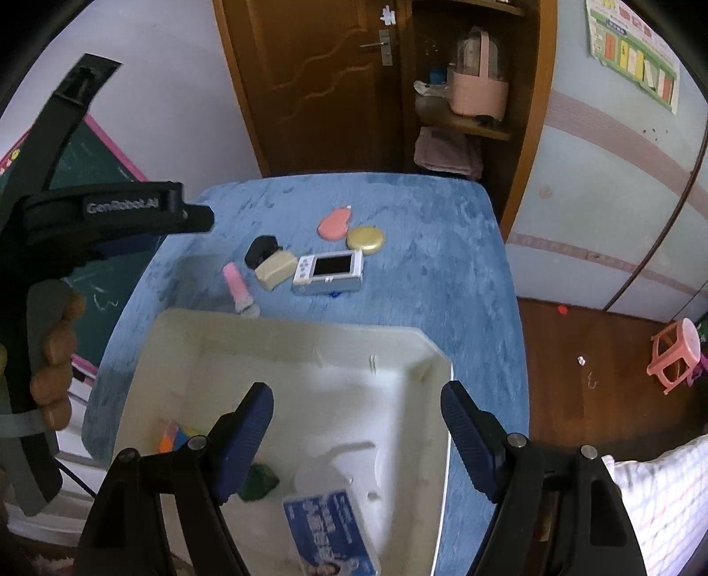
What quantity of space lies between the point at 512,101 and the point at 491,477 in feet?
2.917

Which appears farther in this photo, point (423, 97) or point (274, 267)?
point (423, 97)

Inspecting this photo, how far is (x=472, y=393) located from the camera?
0.863 ft

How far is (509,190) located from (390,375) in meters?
0.706

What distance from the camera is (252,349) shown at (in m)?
0.295

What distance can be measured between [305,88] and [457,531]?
1542 millimetres

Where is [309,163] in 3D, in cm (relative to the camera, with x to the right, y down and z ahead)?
(-27.1, -83.8, 135.6)

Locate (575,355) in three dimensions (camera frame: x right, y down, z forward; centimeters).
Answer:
(93.8, 18.2, 89.8)

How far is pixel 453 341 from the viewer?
0.977 ft

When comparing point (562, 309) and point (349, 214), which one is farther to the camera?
point (562, 309)

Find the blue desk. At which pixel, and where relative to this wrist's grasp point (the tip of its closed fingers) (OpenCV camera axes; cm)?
[443,275], offset (11.1, -8.7, 22.0)

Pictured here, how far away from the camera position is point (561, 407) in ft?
2.617

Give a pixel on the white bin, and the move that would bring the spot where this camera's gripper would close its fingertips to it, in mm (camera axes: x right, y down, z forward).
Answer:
(398, 350), offset (36, -3, 115)

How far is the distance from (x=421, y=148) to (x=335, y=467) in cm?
109.8

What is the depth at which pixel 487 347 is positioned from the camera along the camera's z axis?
28.8cm

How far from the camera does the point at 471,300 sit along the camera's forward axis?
0.324 meters

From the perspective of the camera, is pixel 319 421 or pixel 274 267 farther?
pixel 274 267

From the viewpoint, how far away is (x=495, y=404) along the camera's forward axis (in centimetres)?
25.3

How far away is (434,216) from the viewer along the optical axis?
414mm
